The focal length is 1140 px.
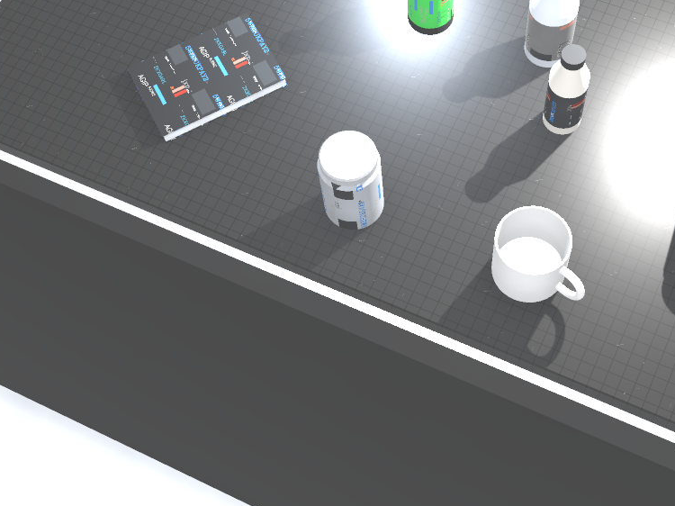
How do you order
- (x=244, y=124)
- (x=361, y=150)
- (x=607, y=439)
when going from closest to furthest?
(x=607, y=439) < (x=361, y=150) < (x=244, y=124)

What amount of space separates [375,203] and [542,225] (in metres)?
0.21

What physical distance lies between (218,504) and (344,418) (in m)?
0.90

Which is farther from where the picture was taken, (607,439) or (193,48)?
(193,48)

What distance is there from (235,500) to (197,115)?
759 millimetres

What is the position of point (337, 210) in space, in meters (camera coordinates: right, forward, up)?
(0.001, 1.424, 0.054)

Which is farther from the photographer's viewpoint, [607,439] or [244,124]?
[244,124]

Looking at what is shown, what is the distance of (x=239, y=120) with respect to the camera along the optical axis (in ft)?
5.10

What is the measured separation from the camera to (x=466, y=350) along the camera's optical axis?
81.43 inches

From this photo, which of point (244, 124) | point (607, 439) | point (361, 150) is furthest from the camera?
point (244, 124)

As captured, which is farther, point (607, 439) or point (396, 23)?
point (396, 23)

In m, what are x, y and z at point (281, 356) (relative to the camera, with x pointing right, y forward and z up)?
(-0.053, 1.060, -0.097)

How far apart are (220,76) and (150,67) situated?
0.332ft

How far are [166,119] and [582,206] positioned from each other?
1.860 ft

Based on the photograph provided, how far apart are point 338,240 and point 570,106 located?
341mm

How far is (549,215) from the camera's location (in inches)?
54.14

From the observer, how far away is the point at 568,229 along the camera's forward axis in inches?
53.37

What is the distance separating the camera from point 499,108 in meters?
1.53

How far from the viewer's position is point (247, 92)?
5.095 ft

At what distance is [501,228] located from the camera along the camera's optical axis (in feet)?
4.53

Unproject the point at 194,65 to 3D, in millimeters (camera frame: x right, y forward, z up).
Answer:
(-198, 1579, 261)

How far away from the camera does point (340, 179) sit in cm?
135.6

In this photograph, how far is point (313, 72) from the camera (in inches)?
62.21
